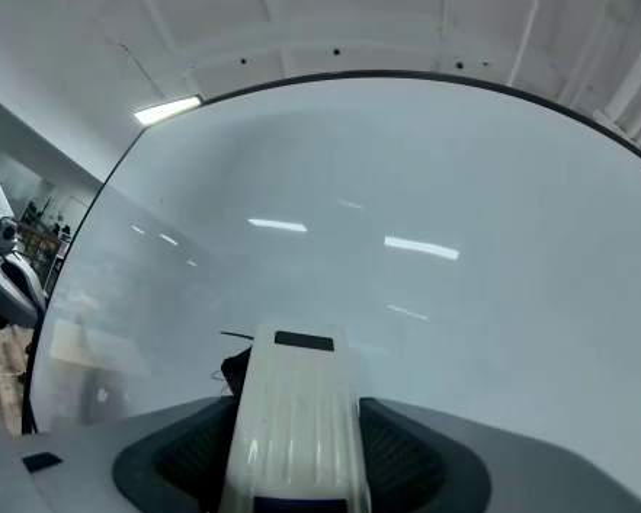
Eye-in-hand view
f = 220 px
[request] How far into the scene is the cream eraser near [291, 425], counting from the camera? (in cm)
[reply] 6.6
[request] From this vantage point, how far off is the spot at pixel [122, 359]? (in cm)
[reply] 17.2
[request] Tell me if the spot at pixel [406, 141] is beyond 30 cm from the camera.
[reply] nope
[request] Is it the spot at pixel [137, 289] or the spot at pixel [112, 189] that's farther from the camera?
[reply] spot at pixel [112, 189]
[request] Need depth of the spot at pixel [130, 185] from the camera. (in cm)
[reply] 35.8
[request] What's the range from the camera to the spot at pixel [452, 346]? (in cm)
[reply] 11.8
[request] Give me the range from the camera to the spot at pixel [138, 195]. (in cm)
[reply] 31.7
